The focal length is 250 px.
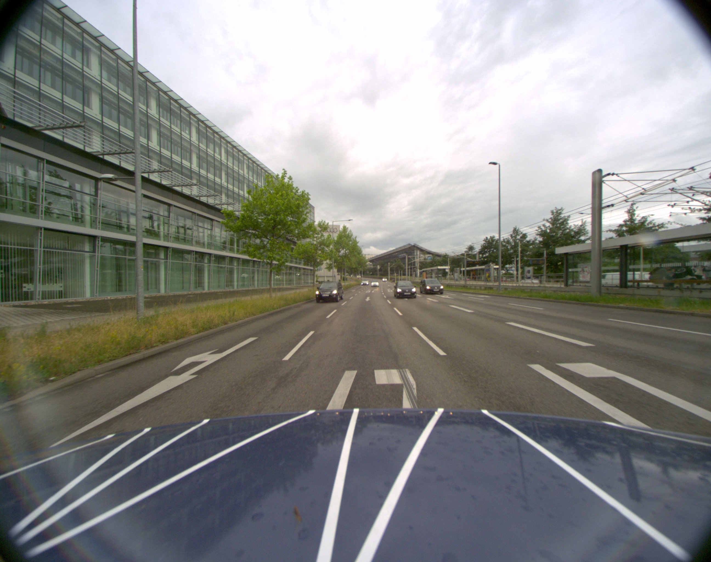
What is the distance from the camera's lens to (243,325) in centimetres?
1028

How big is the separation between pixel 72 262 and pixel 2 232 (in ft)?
10.4

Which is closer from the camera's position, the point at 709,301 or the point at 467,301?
the point at 709,301

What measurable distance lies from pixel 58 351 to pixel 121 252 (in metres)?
18.0

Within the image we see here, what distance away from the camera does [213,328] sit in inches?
332

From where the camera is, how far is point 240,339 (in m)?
7.72

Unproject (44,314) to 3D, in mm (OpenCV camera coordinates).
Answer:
(-13910, 1379, 11109)

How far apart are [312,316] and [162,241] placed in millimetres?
17190

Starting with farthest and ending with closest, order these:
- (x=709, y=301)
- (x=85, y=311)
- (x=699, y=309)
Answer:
(x=85, y=311) > (x=709, y=301) > (x=699, y=309)

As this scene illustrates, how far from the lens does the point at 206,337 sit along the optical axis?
7869 millimetres

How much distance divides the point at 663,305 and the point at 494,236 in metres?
65.4

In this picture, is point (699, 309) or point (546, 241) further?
point (546, 241)

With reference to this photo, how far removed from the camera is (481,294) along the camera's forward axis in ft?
75.4

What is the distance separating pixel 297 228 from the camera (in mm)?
17389

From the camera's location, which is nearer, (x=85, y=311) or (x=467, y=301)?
(x=85, y=311)

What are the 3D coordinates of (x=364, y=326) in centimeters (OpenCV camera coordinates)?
(26, 157, 917)

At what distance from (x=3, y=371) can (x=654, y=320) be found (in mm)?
16763

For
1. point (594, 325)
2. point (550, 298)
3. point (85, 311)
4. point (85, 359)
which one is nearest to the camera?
point (85, 359)

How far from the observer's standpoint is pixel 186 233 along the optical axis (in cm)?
2362

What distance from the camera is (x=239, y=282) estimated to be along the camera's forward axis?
3133 centimetres

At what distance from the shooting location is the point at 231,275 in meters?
31.4

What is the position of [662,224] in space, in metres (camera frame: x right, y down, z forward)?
(38.35, -7.47, 31.33)

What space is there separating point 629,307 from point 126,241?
29.0m
